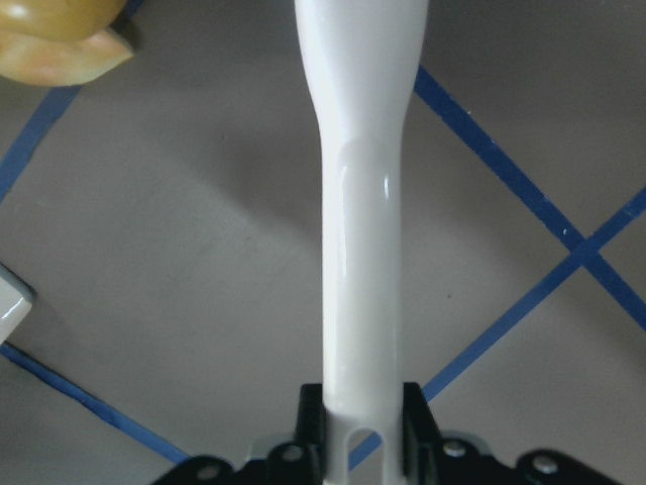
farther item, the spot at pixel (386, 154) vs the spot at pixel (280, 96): The spot at pixel (280, 96)
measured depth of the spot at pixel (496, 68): 208 mm
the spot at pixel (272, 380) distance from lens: 256 mm
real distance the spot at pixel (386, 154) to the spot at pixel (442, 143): 89 mm
